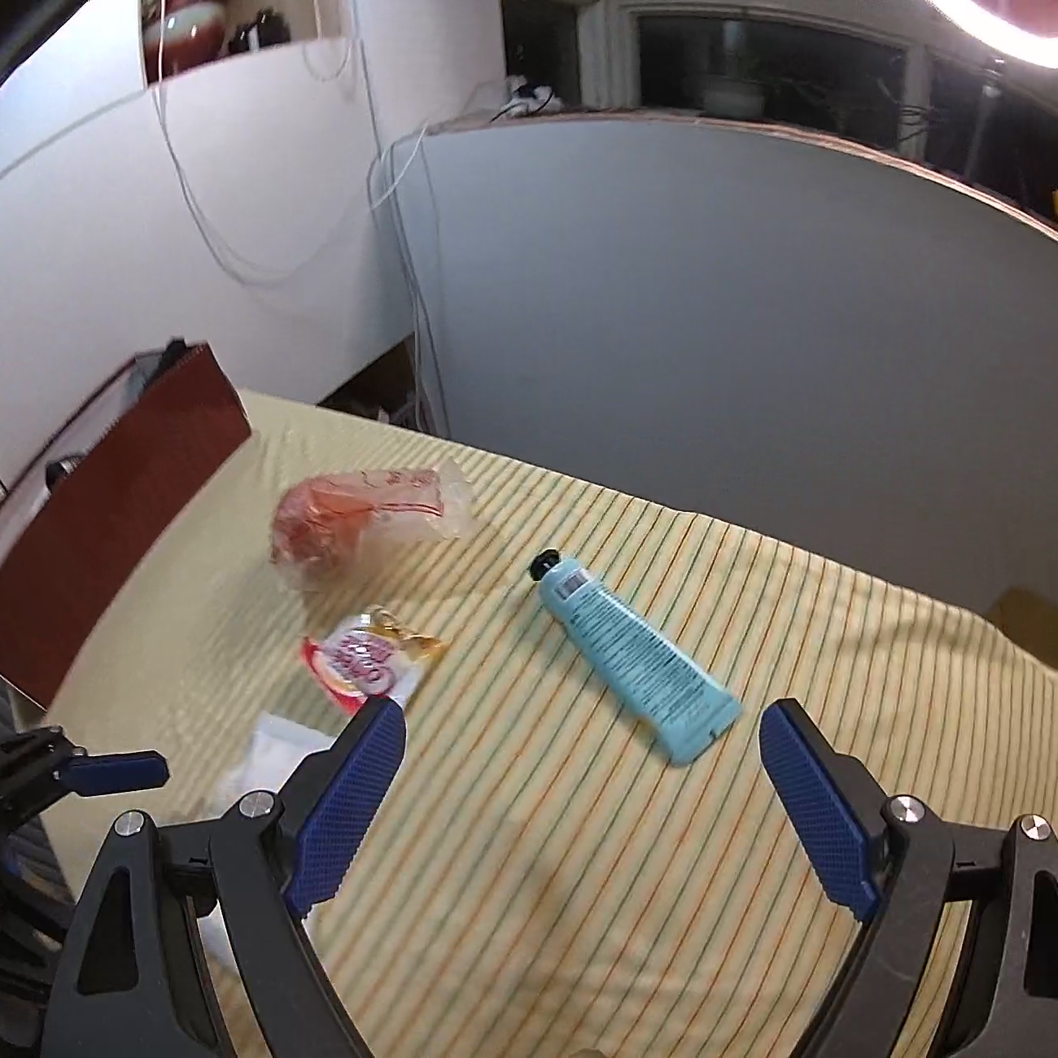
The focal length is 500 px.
<question>Which way would a fan aimed from the sachet at column 367, row 660 at the grey partition push the air, right or left as seen by the camera?</question>
<answer>right</answer>
<question>Is less or more of the pouch found on the photo's right half than on its left half?</question>
<answer>less</answer>
<question>Reading the objects left to right like words in a sentence, does the grey partition come before or after the sachet at column 367, row 660?</question>
<answer>after</answer>
<question>Suppose a bug flipped the camera feed horizontally. Would the pouch then show up to the left or right of the blue tube?</question>
<answer>right</answer>
<question>Would the centre of the photo get closer to the bag at column 351, row 526 if the bag at column 351, row 526 were nudged slightly leftward?</question>
<answer>no</answer>
